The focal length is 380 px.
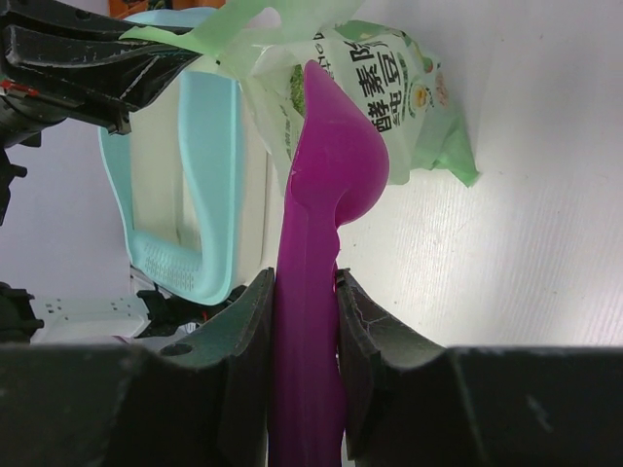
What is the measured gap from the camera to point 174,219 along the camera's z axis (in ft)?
2.713

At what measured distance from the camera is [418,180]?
471 mm

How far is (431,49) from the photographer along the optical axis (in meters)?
0.440

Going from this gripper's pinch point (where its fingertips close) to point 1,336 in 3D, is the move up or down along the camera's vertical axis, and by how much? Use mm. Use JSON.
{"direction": "down", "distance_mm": 106}

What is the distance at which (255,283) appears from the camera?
12.5cm

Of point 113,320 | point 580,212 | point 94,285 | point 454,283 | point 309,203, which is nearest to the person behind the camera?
point 309,203

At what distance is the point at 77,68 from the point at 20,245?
2.390 ft

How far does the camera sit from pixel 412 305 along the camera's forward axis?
49.8 cm

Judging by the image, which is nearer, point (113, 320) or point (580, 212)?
point (580, 212)

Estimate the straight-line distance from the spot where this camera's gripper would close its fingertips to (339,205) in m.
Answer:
0.033

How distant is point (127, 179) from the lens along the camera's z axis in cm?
73.9

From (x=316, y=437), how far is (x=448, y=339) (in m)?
0.414

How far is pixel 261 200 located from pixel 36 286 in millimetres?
604

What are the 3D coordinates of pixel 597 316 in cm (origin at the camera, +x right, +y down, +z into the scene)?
(28.1, 8.1, 37.0)

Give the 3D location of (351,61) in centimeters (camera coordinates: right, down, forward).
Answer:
(2.9, -12.5, 27.4)

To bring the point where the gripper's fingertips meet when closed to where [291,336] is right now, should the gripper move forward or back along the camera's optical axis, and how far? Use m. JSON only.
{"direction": "back", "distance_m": 0.034}

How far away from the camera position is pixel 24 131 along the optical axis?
30.6cm

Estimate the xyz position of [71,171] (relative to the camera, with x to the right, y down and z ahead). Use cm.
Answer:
(-54.0, -14.2, 84.8)

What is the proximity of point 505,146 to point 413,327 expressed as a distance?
0.816ft

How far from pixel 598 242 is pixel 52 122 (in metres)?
0.496

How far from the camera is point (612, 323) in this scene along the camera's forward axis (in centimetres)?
36.3

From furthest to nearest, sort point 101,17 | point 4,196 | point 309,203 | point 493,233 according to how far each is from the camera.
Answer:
1. point 493,233
2. point 4,196
3. point 101,17
4. point 309,203

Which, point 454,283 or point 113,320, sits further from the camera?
point 113,320

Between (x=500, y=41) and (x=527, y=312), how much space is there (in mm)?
291

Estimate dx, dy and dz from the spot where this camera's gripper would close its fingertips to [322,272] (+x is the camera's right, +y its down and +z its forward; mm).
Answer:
(6, -4, -19)

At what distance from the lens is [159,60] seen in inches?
11.02

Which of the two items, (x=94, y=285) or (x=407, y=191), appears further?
(x=94, y=285)
